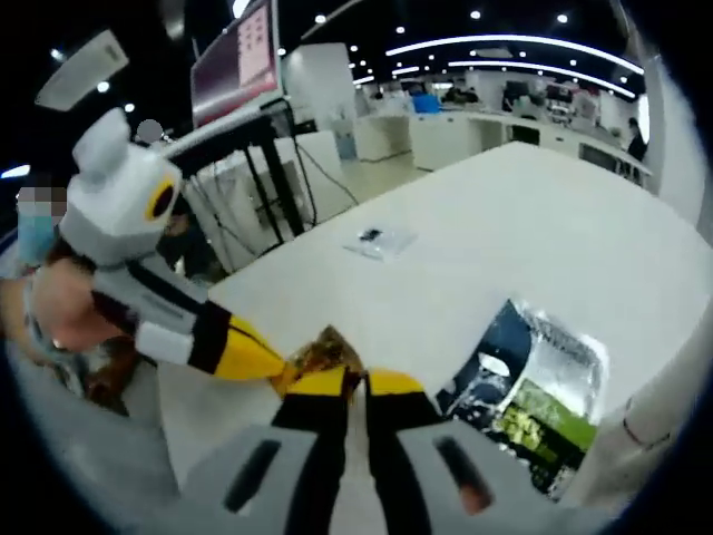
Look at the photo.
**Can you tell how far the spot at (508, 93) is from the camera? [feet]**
~8.8 ft.

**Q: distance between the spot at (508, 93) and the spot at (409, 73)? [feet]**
~6.8 ft.

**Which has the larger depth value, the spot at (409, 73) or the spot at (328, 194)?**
The spot at (409, 73).

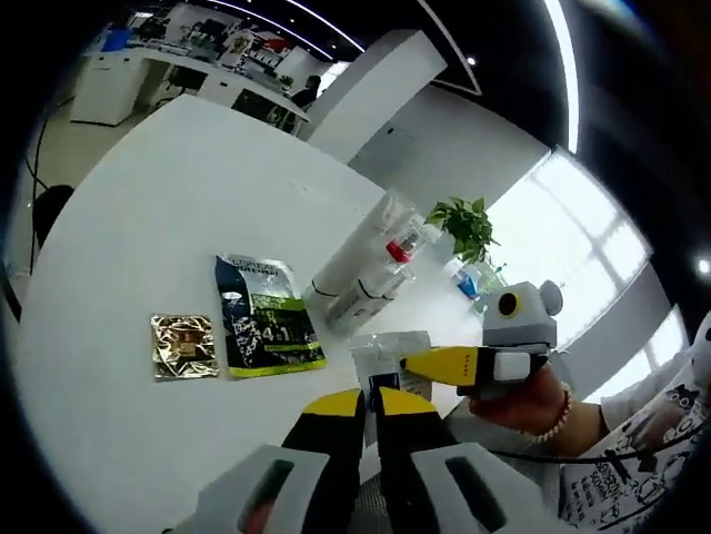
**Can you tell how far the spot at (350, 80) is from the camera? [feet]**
~6.4 ft.

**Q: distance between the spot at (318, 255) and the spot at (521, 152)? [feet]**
~9.3 ft.

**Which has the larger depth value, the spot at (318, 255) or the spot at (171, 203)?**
The spot at (318, 255).

